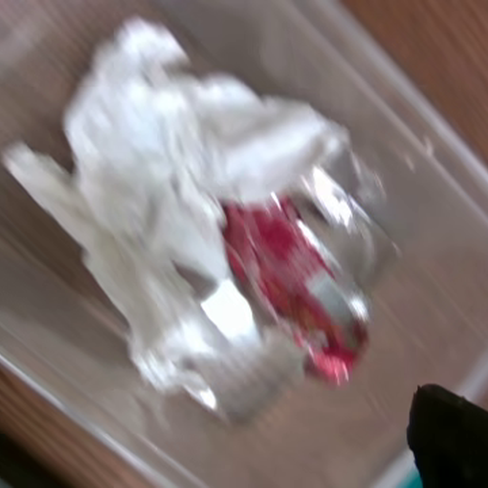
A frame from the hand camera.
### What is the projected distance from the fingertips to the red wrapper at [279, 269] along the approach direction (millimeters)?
148 millimeters.

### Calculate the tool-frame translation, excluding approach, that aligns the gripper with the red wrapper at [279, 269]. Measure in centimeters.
4.4 centimeters to the right and 5.0 centimeters down.

